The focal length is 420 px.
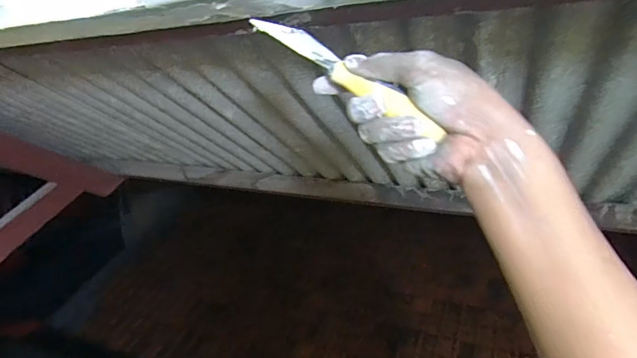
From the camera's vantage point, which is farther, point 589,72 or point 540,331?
point 589,72

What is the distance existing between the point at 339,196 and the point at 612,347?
1.041 m

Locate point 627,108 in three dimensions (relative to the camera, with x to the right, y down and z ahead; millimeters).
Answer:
(454, -104, 610)

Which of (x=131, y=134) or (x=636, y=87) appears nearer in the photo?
(x=636, y=87)

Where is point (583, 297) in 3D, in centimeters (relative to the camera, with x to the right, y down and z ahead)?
(16.3, 7.3, 25.5)

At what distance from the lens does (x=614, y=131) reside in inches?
26.68

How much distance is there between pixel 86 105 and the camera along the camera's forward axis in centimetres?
110.4

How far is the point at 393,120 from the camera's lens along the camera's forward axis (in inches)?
11.22

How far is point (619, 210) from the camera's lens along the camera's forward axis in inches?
38.27

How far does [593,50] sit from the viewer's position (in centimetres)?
49.9

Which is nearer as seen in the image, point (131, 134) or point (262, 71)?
point (262, 71)

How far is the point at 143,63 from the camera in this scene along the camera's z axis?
0.748 meters

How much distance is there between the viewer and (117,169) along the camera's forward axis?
1.631 meters

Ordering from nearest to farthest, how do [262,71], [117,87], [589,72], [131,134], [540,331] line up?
[540,331], [589,72], [262,71], [117,87], [131,134]

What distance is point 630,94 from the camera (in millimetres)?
576

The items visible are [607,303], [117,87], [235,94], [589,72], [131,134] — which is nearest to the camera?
[607,303]

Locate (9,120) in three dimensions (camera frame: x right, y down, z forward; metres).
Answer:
(-1.005, -0.192, 1.351)

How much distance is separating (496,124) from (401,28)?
29.2cm

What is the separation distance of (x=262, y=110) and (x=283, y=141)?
13.8 centimetres

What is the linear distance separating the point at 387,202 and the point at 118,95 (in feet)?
2.444

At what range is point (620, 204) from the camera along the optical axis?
3.140 ft

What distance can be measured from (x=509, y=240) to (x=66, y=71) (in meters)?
0.950

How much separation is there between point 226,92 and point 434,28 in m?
0.454
